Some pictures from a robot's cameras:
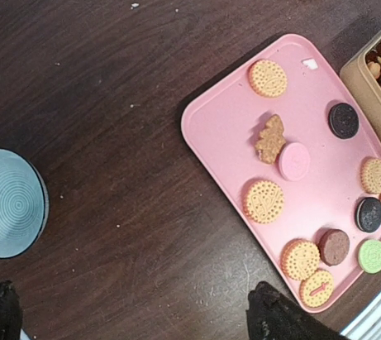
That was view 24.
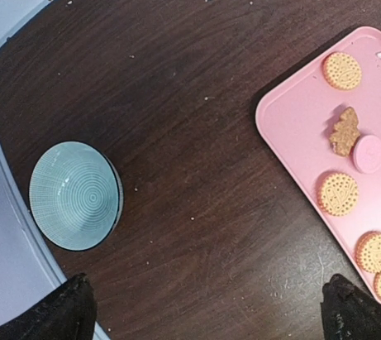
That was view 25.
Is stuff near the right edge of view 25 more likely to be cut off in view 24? no
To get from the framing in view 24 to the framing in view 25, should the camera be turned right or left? left
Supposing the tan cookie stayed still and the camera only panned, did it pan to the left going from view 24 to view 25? yes
